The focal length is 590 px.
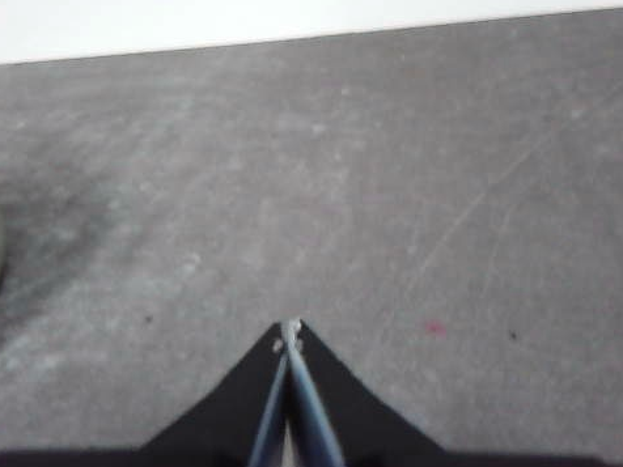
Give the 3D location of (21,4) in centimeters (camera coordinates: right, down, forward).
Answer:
(-38.9, -30.8, 77.7)

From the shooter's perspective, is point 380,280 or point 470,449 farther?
point 380,280

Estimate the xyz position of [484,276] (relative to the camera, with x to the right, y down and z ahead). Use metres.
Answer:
(0.096, 0.024, 0.331)

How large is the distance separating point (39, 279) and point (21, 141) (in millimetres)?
257

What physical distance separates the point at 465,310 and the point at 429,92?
0.296 metres

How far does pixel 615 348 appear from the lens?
0.919ft

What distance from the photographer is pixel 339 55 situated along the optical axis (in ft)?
2.196

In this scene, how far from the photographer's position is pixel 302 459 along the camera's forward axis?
0.364 feet

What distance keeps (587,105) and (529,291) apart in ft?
0.791

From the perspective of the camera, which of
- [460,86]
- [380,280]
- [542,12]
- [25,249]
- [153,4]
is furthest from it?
[153,4]

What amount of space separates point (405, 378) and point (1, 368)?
0.705ft

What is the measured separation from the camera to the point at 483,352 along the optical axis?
287 millimetres

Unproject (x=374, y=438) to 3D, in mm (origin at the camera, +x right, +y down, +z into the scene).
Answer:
(9, 28, 82)

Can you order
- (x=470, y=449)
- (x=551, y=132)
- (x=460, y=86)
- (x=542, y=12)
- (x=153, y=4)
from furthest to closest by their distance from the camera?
(x=153, y=4)
(x=542, y=12)
(x=460, y=86)
(x=551, y=132)
(x=470, y=449)

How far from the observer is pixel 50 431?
278mm

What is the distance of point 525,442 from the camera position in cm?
24.6

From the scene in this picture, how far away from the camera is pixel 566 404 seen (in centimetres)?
25.8

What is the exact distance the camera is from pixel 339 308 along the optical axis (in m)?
0.325

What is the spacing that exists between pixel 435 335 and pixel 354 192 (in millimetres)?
148

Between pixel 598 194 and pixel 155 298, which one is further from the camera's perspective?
pixel 598 194

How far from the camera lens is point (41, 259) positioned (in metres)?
0.400

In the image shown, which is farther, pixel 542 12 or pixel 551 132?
pixel 542 12

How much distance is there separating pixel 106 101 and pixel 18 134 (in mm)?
98
